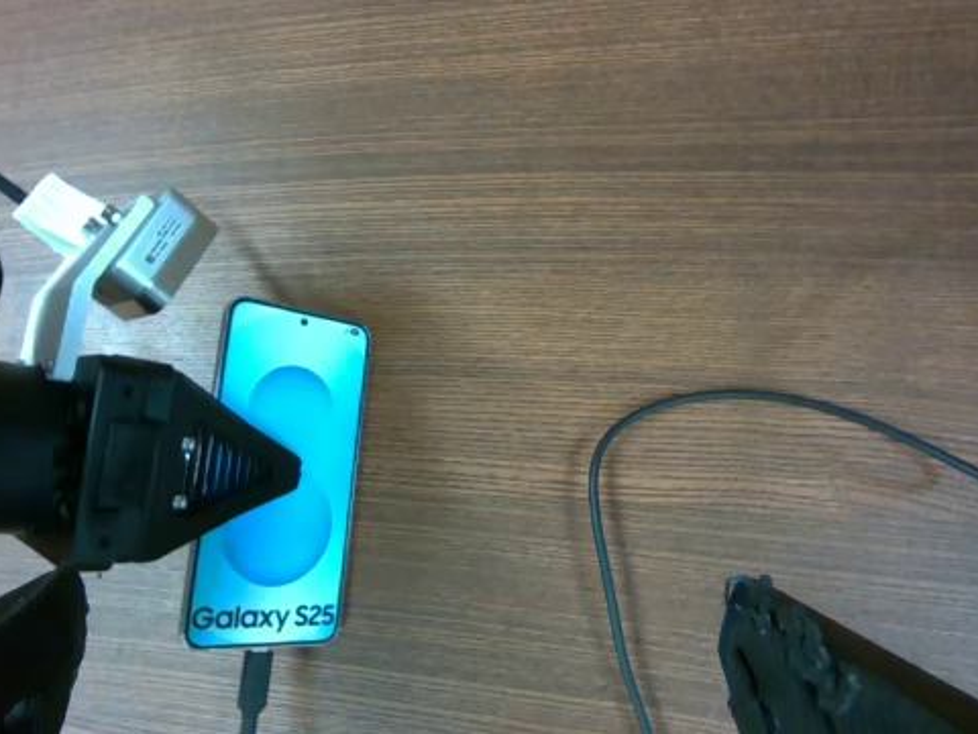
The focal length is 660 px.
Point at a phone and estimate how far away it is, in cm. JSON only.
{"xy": [269, 561], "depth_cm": 28.2}
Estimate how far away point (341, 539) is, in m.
0.299
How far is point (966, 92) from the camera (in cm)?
28.9
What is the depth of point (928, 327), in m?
0.275
